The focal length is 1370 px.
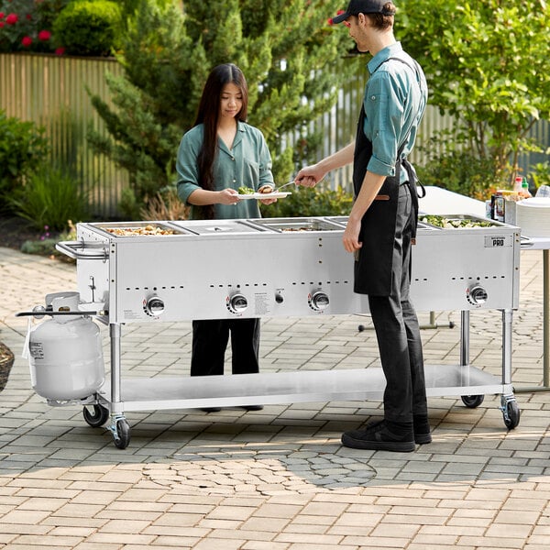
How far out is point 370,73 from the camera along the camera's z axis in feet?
20.6

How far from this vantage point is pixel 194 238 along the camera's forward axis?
632cm

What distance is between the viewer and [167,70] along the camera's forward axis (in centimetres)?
1286

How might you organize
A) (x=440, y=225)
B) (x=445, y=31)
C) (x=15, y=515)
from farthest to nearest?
(x=445, y=31) → (x=440, y=225) → (x=15, y=515)

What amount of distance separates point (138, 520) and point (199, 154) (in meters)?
2.43

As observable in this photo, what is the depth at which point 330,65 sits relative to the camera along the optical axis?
47.6ft

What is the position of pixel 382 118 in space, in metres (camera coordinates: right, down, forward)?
(0.48, -0.69, 6.05)

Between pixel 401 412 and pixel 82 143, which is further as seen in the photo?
pixel 82 143

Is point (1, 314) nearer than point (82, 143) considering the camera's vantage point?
Yes

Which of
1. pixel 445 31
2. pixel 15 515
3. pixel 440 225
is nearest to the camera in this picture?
pixel 15 515

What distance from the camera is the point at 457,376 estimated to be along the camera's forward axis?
7.18m

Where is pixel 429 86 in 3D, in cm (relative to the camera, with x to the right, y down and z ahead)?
(154, -188, 1362)

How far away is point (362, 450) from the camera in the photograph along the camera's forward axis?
6449 millimetres

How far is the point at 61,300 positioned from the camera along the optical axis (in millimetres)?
6684

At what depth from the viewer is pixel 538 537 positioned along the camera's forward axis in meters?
5.20

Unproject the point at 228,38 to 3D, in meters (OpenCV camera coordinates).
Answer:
(-0.42, -2.17, 12.48)

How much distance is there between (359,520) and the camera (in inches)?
213

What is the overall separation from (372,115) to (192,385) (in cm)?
178

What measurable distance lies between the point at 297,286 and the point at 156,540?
1698mm

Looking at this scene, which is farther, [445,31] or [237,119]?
[445,31]

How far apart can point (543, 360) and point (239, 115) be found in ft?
7.67

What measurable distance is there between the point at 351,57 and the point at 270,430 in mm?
8402

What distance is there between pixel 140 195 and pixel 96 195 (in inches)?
62.6
